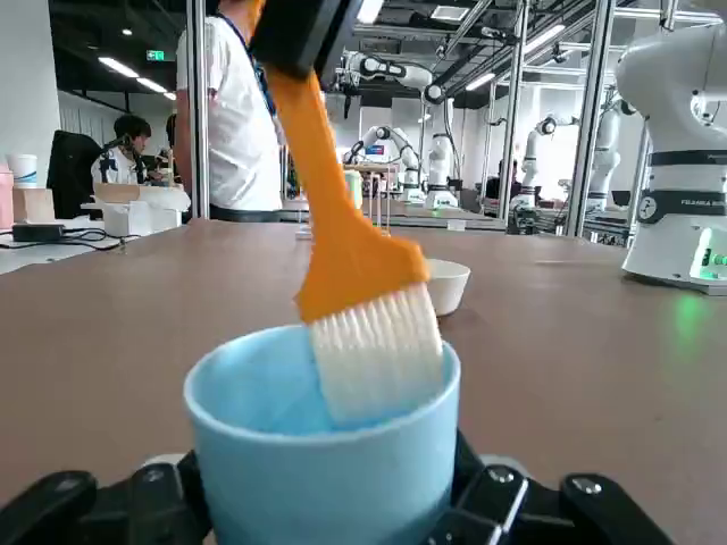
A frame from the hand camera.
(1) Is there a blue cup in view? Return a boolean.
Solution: true
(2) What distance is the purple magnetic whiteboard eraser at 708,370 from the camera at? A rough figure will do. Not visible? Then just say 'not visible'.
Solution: not visible
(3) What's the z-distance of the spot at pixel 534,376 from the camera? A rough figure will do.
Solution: 0.33 m from the camera.
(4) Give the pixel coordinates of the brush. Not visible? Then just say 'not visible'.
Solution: 348,245
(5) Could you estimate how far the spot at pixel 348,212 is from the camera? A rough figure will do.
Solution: The camera is 0.12 m from the spot at pixel 348,212.
